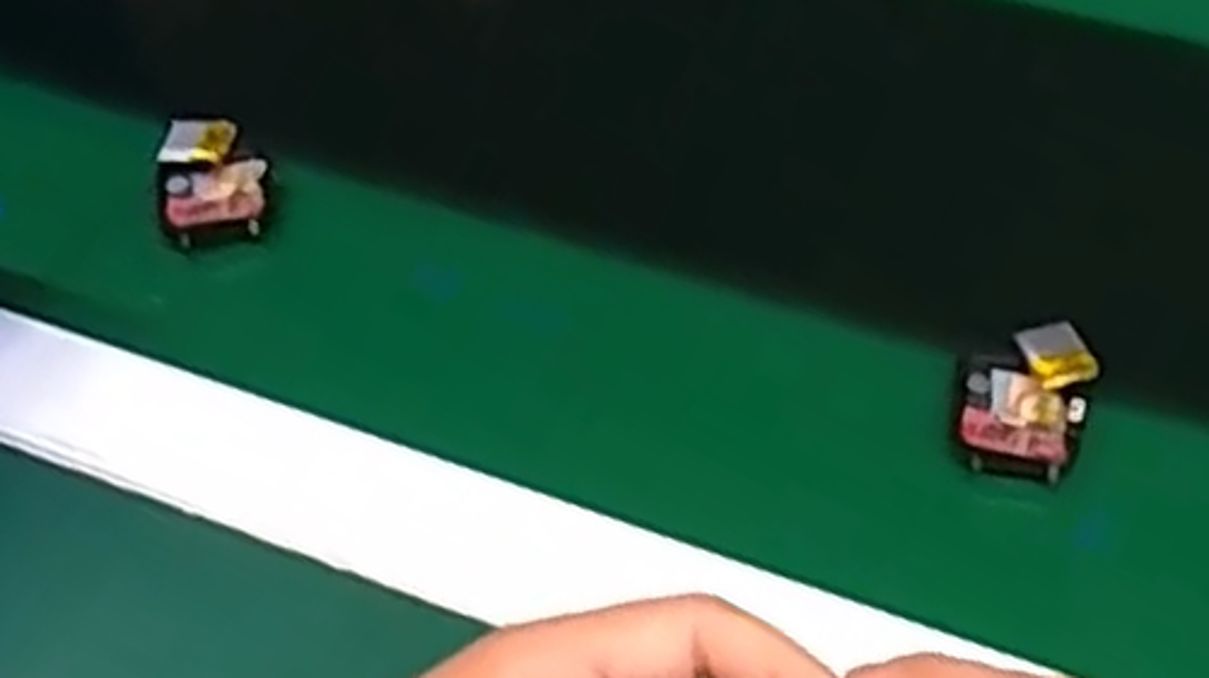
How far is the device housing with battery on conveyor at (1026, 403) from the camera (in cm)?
45.7
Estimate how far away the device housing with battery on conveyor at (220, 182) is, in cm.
52.6
